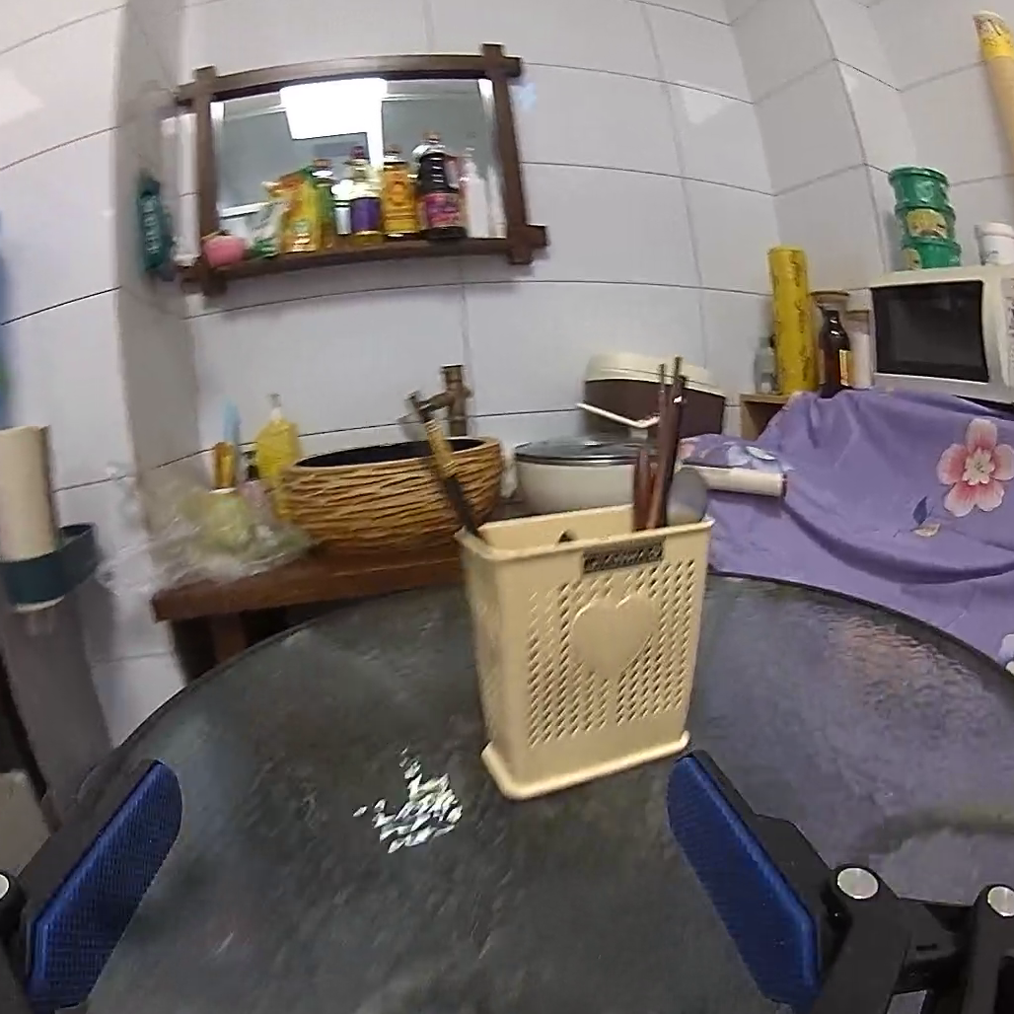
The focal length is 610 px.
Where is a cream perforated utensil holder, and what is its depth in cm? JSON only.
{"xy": [591, 652], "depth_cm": 33.1}
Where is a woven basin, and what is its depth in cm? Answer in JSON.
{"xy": [398, 494], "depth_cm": 87.8}
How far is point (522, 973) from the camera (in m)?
0.229
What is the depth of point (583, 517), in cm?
38.0
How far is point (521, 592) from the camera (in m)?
0.310
